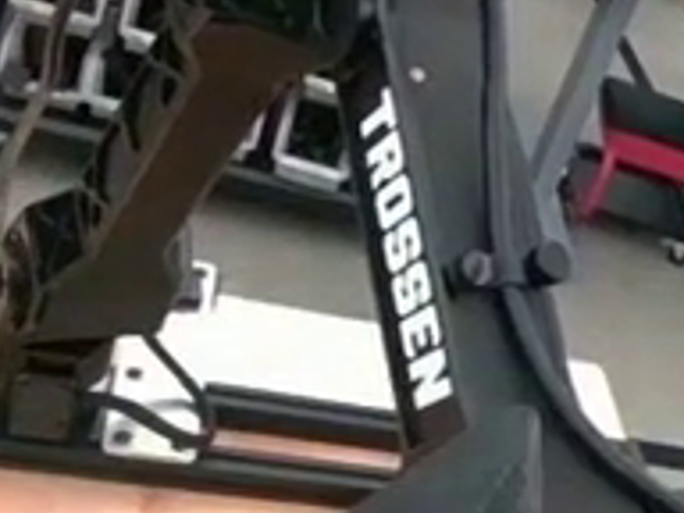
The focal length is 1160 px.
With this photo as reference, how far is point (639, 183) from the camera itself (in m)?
2.92

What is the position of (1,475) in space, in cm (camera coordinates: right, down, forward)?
(-17.4, 11.7, 68.1)

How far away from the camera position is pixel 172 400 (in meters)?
0.72

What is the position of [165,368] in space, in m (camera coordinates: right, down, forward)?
(-0.100, 0.068, 0.745)

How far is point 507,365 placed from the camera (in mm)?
320

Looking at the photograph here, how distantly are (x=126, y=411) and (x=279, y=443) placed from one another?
0.309 ft

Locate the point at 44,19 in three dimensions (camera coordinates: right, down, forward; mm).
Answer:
(-523, -437, 2332)

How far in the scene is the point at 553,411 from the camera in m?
0.32

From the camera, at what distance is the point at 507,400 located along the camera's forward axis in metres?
0.31

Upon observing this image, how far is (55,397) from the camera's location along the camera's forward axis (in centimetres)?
66.8

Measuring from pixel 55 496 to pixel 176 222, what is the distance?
8.15 inches

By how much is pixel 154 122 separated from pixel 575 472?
0.826ft

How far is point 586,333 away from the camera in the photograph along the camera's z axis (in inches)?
98.24

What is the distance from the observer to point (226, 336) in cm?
80.8

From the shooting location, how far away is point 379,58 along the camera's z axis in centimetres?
35.2
